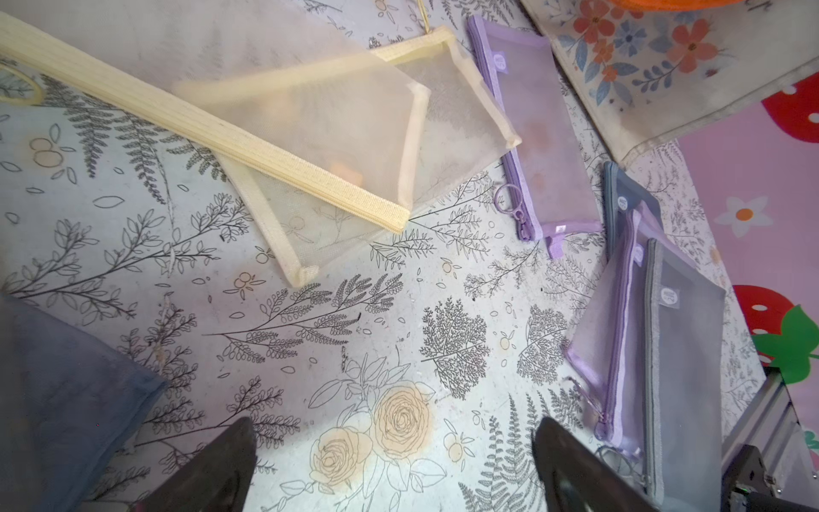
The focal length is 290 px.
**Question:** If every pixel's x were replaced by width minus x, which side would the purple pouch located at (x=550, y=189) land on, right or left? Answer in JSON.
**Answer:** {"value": "left"}

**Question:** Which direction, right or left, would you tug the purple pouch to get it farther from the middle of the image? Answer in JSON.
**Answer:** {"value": "right"}

